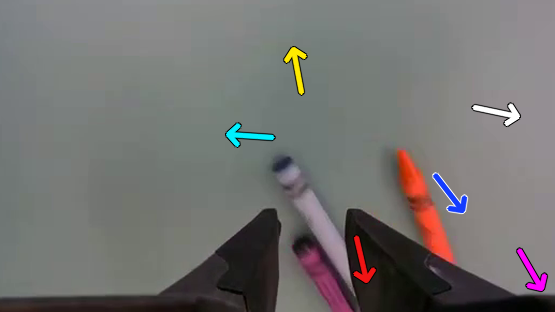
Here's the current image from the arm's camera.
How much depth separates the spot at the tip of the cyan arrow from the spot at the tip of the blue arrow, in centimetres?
Approx. 2.4 centimetres
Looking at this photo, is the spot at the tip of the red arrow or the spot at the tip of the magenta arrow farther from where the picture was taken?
The spot at the tip of the magenta arrow
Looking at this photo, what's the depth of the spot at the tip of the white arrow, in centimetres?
Approx. 11.7 centimetres
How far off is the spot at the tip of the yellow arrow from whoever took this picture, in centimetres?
Approx. 9.7 centimetres
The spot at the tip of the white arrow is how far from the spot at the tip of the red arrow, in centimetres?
Approx. 8.1 centimetres
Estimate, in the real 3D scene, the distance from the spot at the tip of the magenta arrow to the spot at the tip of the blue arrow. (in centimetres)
Approx. 6.1 centimetres
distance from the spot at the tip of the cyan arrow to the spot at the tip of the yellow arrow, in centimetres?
Approx. 3.0 centimetres
